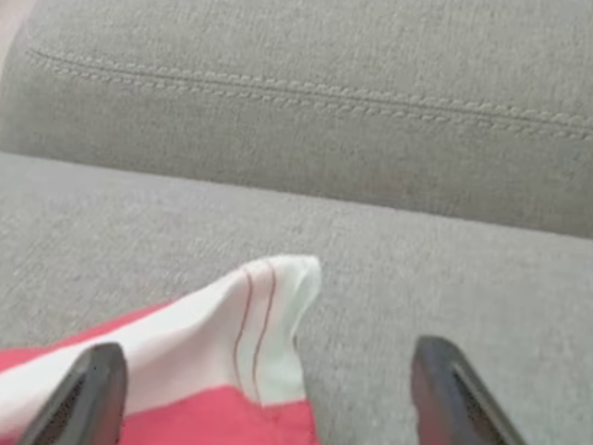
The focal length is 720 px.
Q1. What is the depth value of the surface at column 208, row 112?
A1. 14.9 in

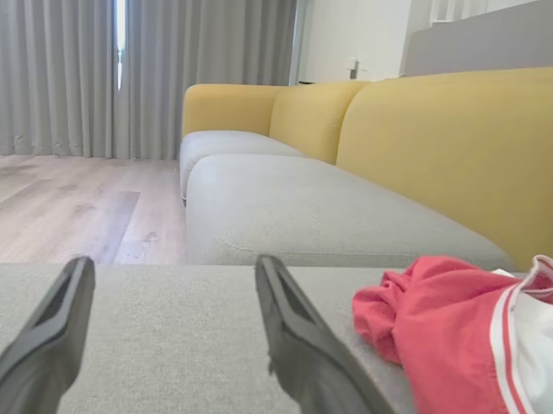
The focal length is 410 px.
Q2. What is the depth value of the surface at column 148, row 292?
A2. 16.3 in

